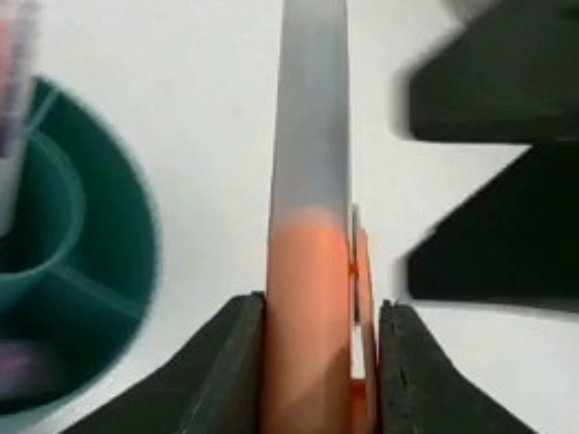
distance camera to the spot at (282,298) - 14 cm.
depth reading for the spot at (547,47) - 15 cm.
point-to-point distance the spot at (573,23)–the spot at (232,9) - 45 cm.
distance from camera to the spot at (232,9) - 58 cm.
depth at the spot at (503,258) - 23 cm.
the spot at (514,188) camera range - 24 cm.
